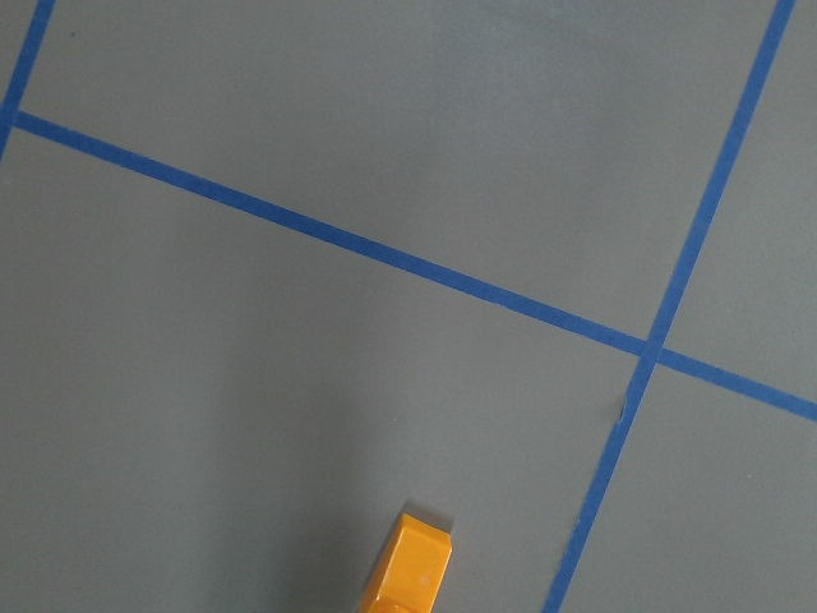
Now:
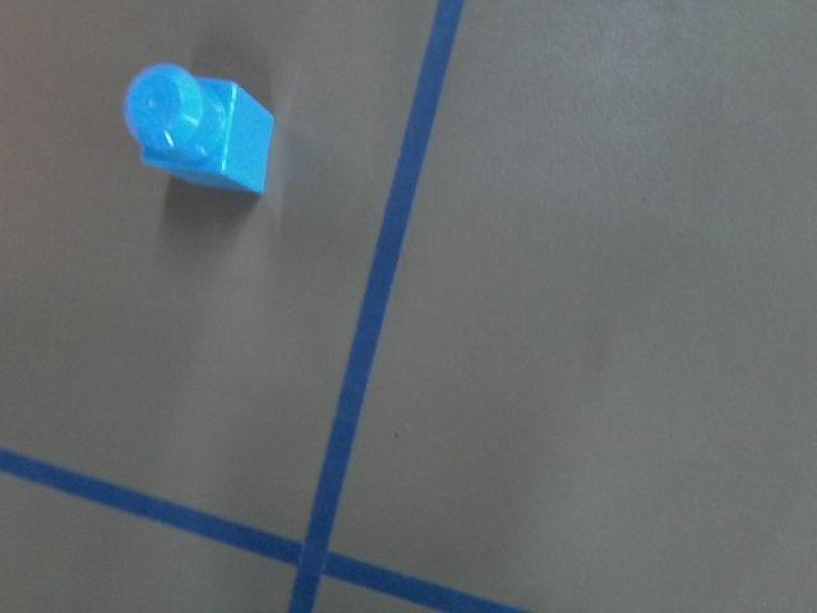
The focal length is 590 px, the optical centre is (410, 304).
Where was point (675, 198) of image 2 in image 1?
out of view
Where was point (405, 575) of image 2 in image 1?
[70, 132]
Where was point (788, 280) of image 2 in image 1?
out of view
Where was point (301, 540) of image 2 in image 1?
[1, 105]
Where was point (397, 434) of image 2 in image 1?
[74, 35]
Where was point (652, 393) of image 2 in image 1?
[244, 21]
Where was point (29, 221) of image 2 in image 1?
out of view
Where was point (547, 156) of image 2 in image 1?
out of view
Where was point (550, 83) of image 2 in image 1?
out of view
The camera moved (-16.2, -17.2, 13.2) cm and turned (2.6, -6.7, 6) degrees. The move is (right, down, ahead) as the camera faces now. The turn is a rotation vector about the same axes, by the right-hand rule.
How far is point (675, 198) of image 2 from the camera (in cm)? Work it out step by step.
Same point in image 1: out of view, so can't triangulate
Estimated depth ≈ 22.2 cm
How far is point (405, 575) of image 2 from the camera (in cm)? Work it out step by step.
Same point in image 1: (70, 132)
Lens distortion: small
With the camera's turn undone = (70, 132) rotated by (-2.6, 6.7, -6) degrees = (146, 200)
Parallax in y = 200 - 575 = -375 px
Pixels from centre = 200 - 304 = -104 px
Depth = (focal length × move down - pixels from centre × move ahead) / parallax = (590 × (-17.2) - (-104) × 13.2) / (-375) = (-10148 - (-1372.8)) / (-375) = -8775.2 / (-375) = 23.4 cm
